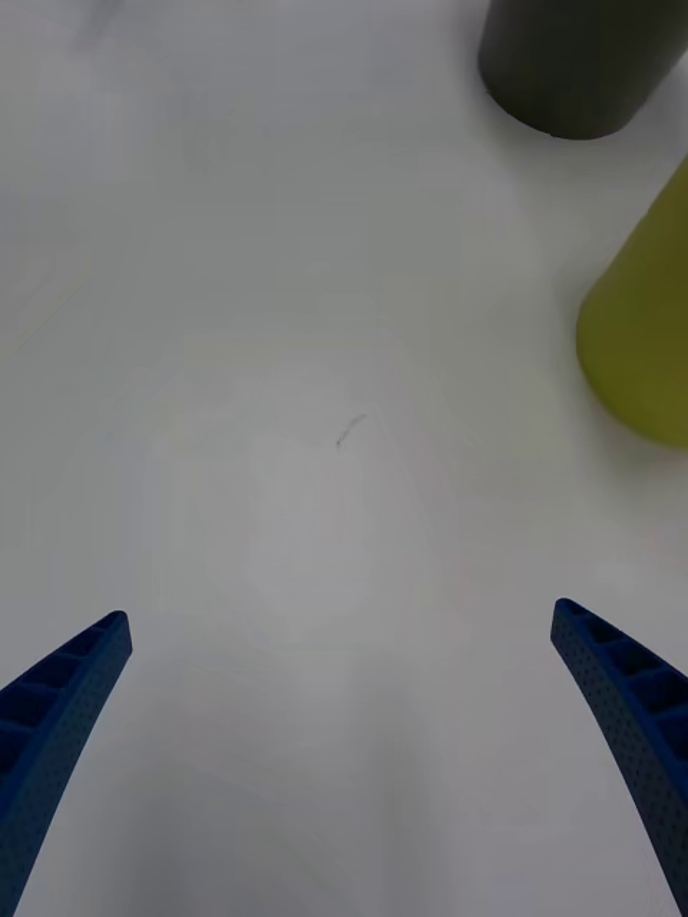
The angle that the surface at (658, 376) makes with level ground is 84°.
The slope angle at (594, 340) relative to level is 82°.
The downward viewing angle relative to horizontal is 69°.
